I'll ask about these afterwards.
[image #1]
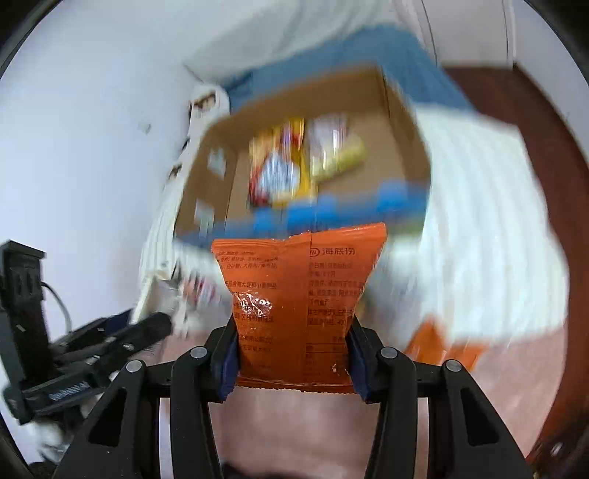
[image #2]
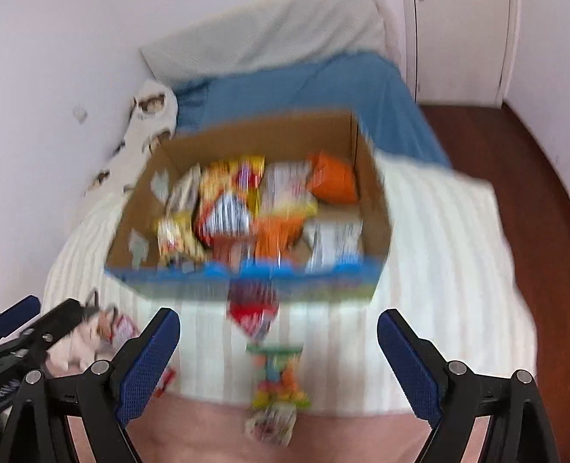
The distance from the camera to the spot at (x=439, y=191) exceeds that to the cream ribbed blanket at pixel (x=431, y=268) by 7.4 centimetres.
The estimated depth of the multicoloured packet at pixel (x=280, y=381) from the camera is 31.4 centimetres.
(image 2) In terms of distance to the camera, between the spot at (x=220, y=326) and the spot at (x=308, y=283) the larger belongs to the spot at (x=220, y=326).
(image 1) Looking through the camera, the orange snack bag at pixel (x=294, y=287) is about 8.9 centimetres away.
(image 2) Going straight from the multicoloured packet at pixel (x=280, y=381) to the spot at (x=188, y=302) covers 19.0 centimetres.
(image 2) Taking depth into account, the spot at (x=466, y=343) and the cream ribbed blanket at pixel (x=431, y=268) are 12.5 centimetres apart.
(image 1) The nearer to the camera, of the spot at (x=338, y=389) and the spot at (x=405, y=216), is the spot at (x=338, y=389).
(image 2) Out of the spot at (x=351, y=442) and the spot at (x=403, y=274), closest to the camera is the spot at (x=351, y=442).
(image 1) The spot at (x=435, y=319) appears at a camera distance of 27.8 centimetres.
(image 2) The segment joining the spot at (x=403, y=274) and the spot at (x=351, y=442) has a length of 25.1 centimetres.
